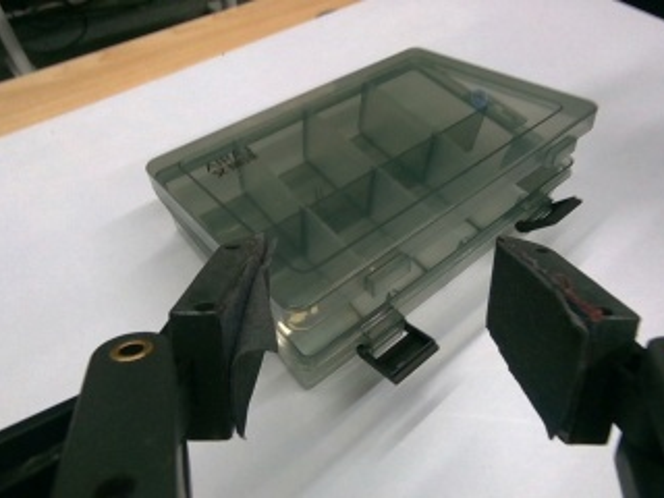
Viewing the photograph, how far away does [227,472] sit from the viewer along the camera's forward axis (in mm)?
190

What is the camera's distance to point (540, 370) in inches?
3.23

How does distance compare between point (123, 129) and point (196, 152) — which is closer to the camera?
point (196, 152)

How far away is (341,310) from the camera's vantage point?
19.1 cm

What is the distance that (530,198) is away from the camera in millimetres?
239

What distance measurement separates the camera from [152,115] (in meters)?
0.326

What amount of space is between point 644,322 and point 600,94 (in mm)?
222

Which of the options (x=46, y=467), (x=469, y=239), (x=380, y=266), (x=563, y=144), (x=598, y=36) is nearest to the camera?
(x=46, y=467)

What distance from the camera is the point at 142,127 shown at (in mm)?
317

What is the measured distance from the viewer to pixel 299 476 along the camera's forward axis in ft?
0.625

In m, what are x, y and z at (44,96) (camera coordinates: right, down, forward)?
(-0.233, -0.124, 0.365)

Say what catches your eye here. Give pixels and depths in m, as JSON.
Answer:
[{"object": "compartment box", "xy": [368, 204], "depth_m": 0.265}]

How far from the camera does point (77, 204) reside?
0.273 meters

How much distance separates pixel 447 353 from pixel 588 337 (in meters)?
0.163

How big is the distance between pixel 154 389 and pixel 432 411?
0.570 feet

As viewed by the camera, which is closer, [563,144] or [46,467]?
[46,467]

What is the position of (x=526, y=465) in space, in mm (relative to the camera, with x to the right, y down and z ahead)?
(86, 96, 197)

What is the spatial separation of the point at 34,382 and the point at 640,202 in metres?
0.368
